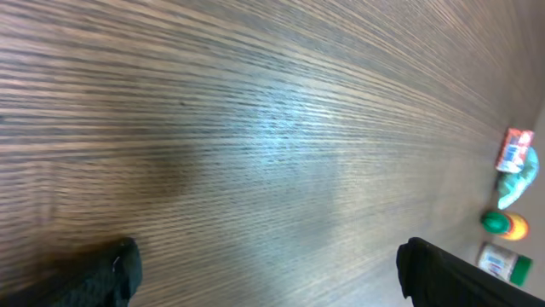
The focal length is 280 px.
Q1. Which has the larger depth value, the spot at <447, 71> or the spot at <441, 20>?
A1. The spot at <447, 71>

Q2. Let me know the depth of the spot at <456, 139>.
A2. 0.293 metres

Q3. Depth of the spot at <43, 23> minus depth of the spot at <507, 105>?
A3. -0.343 metres

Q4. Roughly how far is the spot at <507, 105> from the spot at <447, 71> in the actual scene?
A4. 0.272 metres

